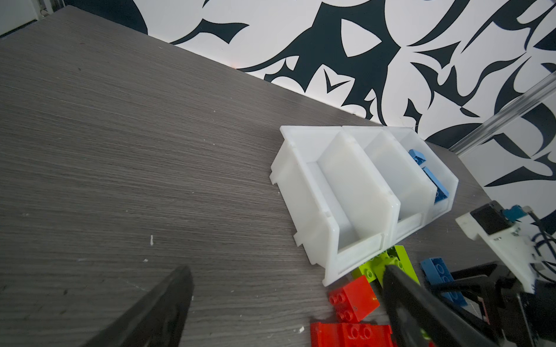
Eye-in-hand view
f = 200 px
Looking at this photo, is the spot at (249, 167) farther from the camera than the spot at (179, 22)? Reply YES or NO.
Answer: NO.
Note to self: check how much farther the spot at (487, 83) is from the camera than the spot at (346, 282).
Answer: 29.8 cm.
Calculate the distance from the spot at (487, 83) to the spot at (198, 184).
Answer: 83.6 cm.
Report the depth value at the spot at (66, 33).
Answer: 32.1 cm.
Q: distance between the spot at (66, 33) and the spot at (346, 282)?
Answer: 55.3 cm.
